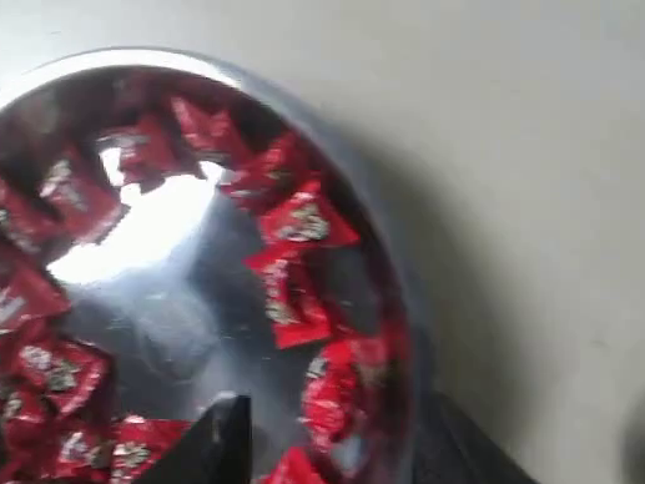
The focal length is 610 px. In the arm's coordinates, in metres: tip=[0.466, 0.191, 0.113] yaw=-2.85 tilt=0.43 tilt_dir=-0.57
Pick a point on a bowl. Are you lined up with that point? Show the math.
Bowl: pixel (18, 101)
Where the gripper would land: (410, 361)
Error right in the image: about -0.160 m
Error up in the image: about 0.094 m
Image right, in the arm's axes = (cos(yaw), sin(yaw)) = (cos(-2.85), sin(-2.85)) = (-0.958, -0.287)
Image up, in the arm's axes = (-sin(yaw), cos(yaw)) = (0.287, -0.958)
Move = error right * image right + error up * image up = -0.160 * (-0.958, -0.287) + 0.094 * (0.287, -0.958) = (0.180, -0.044) m
Goal = tip + move = (0.466, 0.191) + (0.180, -0.044) = (0.646, 0.147) m
Length of the move = sqrt(0.180^2 + (-0.044)^2) = 0.185 m
Lined up (within 0.02 m)? 0.185 >= 0.02, so no
